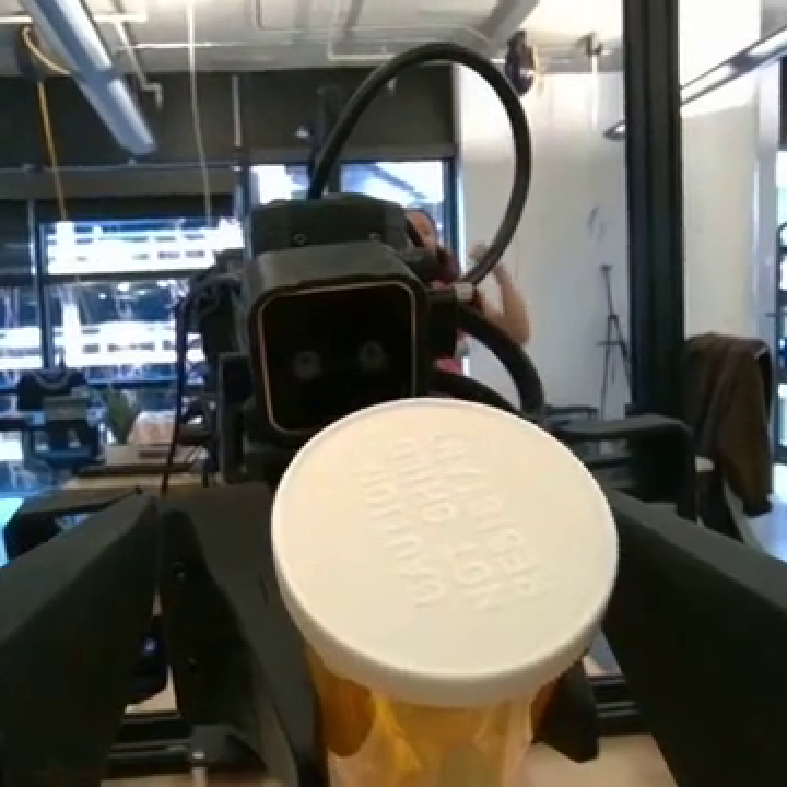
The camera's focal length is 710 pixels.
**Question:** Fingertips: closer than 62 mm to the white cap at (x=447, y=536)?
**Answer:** yes

